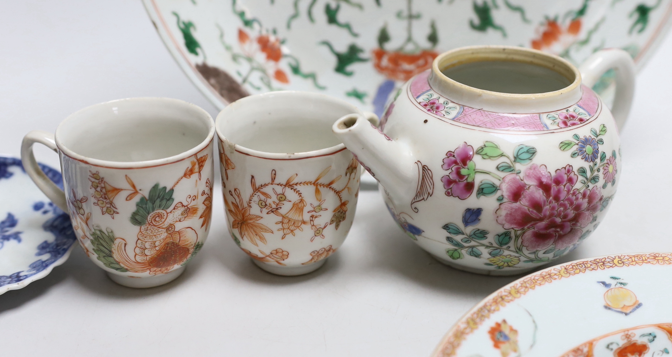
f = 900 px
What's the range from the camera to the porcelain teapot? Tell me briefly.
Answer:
The porcelain teapot sits 0.404 m from the camera.
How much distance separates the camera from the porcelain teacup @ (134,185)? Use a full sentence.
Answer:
The distance between the lens and the porcelain teacup @ (134,185) is 0.401 m.
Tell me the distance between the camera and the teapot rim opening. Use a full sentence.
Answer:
Looking through the camera, the teapot rim opening is about 0.412 m away.
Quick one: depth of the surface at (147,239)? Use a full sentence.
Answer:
Looking through the camera, the surface at (147,239) is about 0.416 m away.
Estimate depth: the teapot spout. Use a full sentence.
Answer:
Measured from the camera, the teapot spout is 0.411 m away.
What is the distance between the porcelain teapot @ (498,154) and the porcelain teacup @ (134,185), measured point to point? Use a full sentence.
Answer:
Measured point to point, the porcelain teapot @ (498,154) and the porcelain teacup @ (134,185) are 0.163 m apart.
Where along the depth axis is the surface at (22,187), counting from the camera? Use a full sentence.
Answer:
From the viewpoint of this photo, the surface at (22,187) is 0.508 m away.
